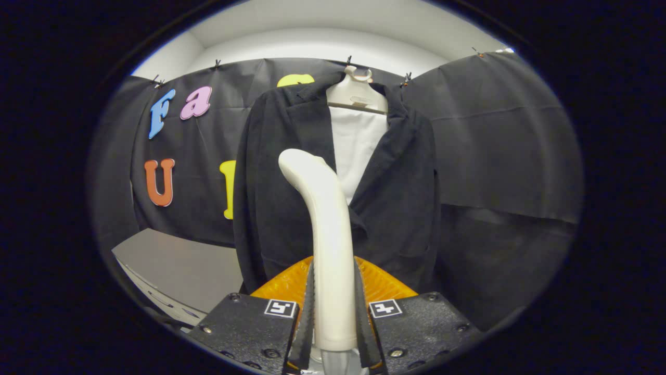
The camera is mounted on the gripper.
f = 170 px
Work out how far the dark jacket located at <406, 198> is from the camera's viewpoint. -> about 11.1 in
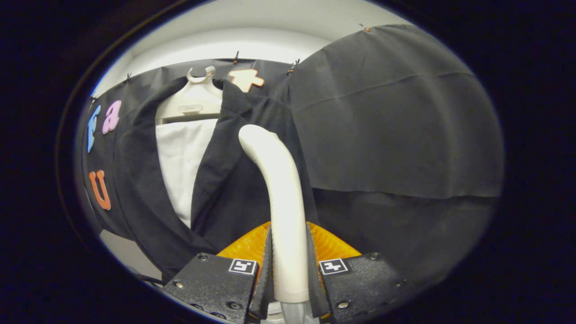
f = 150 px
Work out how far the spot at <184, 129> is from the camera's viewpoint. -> about 6.1 in
